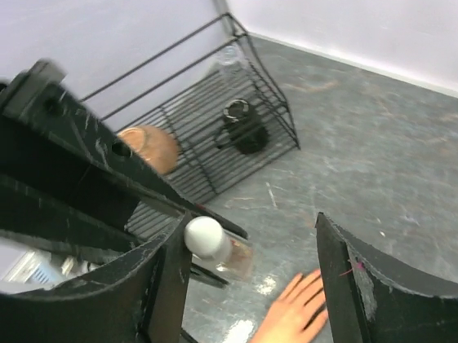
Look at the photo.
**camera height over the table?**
61.5 cm.

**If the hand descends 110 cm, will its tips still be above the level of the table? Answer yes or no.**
No.

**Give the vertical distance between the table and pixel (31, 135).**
52.6 cm.

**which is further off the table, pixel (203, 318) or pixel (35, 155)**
Pixel (35, 155).

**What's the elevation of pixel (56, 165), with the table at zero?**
50.8 cm.

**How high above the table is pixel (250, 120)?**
10.5 cm.

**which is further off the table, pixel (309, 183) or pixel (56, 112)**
Pixel (56, 112).

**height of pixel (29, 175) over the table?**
51.5 cm.

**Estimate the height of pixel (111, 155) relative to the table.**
50.5 cm.

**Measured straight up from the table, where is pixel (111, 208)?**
46.4 cm.

